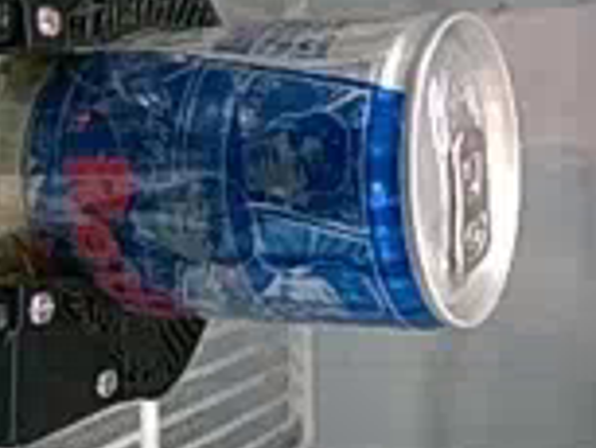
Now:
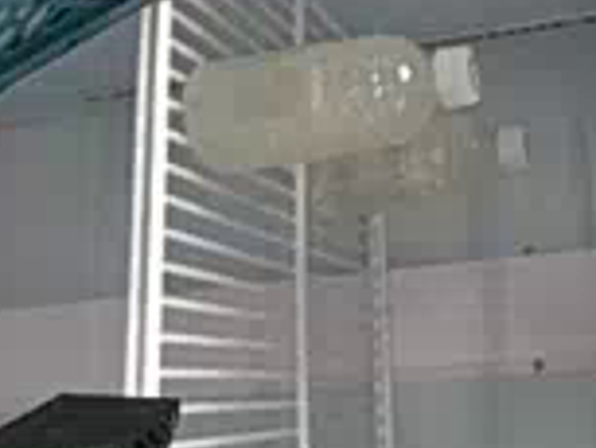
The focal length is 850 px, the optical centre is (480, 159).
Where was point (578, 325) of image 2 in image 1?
[559, 111]
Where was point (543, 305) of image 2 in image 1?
[514, 83]
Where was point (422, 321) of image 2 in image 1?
hidden
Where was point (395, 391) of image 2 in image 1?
hidden
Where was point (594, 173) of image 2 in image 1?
out of view
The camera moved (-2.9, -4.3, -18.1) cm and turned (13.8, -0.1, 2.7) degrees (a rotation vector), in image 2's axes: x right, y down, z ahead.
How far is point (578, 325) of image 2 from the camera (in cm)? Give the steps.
Same point in image 1: (559, 111)
Lens distortion: small
With the camera's turn undone = (559, 111) rotated by (-13.8, 0.1, -2.7) degrees = (564, 314)
Parallax in x = 564 - 578 = -14 px
Pixels from centre = 564 - 480 = 84 px
Depth = (focal length * move right - pixels from centre * move ahead) / parallax = (850 * (-2.9) - 84 * (-18.1)) / (-14) = (-2465 - (-1520.4)) / (-14) = -944.6 / (-14) = 67.5 cm
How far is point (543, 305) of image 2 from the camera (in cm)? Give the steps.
Same point in image 1: (514, 83)
Lens distortion: small
With the camera's turn undone = (514, 83) rotated by (-13.8, 0.1, -2.7) degrees = (517, 287)
Parallax in x = 517 - 543 = -26 px
Pixels from centre = 517 - 480 = 37 px
Depth = (focal length * move right - pixels from centre * move ahead) / parallax = (850 * (-2.9) - 37 * (-18.1)) / (-26) = (-2465 - (-669.7)) / (-26) = -1795.3 / (-26) = 69.0 cm
